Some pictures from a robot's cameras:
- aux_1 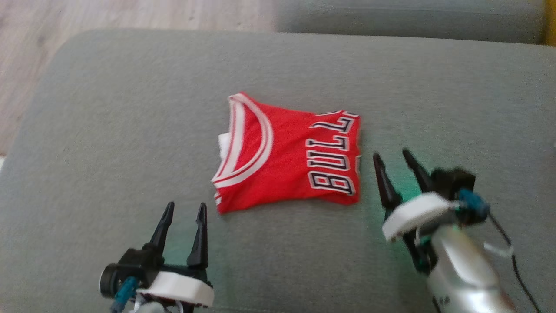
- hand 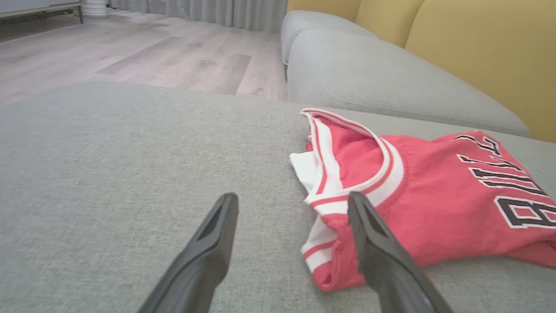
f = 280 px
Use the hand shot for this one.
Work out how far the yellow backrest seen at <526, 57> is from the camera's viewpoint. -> 75.7 cm
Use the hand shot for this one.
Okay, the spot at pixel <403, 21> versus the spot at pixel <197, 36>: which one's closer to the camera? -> The spot at pixel <403, 21>
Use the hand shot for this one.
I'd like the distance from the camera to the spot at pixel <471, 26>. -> 102.6 cm
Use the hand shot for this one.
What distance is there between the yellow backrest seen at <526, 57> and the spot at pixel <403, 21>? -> 95.9 cm
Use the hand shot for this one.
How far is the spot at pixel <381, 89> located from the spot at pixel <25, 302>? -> 68.1 cm
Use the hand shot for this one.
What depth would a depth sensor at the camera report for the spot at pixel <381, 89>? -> 65.9 cm
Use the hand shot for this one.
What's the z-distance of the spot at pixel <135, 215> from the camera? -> 19.0 cm
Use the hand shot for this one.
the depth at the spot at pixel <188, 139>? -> 28.1 cm
